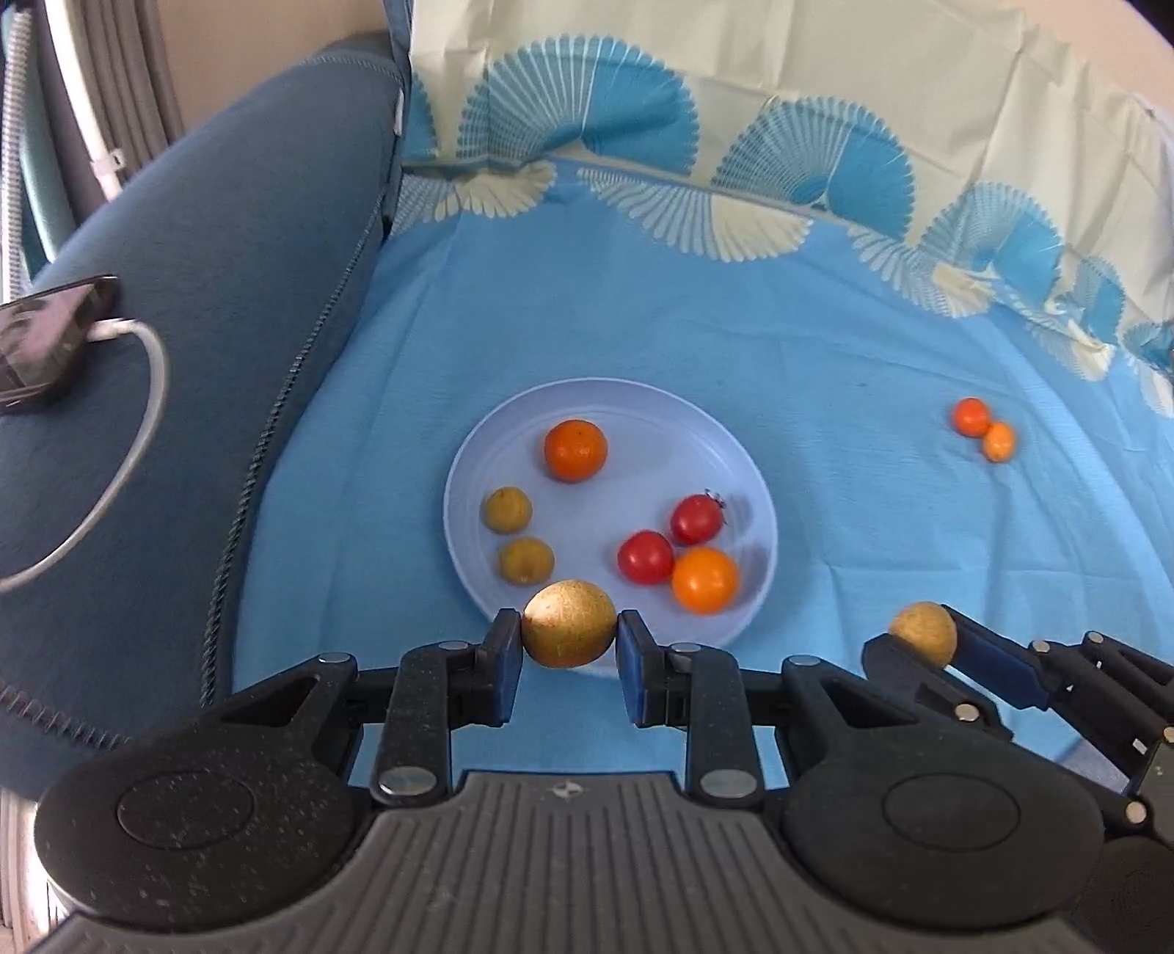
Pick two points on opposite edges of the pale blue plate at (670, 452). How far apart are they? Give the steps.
Actual size ≈ 19.6 cm
Edges: (446, 482), (777, 530)
Size in the image = √((777 − 446)² + (530 − 482)²) = 334 px
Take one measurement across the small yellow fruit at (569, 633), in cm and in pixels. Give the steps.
Actual size ≈ 2.3 cm
Edges: (569, 580), (569, 667)
Size in the image = 667 − 580 = 87 px
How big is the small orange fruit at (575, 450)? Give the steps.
Actual size ≈ 3.7 cm
Edges: (575, 419), (575, 482)
Size in the image = 482 − 419 = 63 px
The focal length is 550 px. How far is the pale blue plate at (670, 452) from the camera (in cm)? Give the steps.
Depth = focal length × actual size / size in the image = 550 × 19.6 / 334 = 32.3 cm
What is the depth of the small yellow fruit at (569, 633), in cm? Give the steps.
Depth = focal length × actual size / size in the image = 550 × 2.3 / 87 = 14.5 cm
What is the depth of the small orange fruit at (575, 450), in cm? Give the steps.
Depth = focal length × actual size / size in the image = 550 × 3.7 / 63 = 32.3 cm
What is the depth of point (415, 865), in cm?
4.5
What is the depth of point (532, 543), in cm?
29.0
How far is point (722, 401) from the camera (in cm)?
39.2
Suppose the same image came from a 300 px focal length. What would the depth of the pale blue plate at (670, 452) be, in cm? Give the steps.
Depth = focal length × actual size / size in the image = 300 × 19.6 / 334 = 17.6 cm
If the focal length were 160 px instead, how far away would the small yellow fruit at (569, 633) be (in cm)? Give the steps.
Depth = focal length × actual size / size in the image = 160 × 2.3 / 87 = 4.2 cm
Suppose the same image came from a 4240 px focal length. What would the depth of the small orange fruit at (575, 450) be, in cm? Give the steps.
Depth = focal length × actual size / size in the image = 4240 × 3.7 / 63 = 249.0 cm
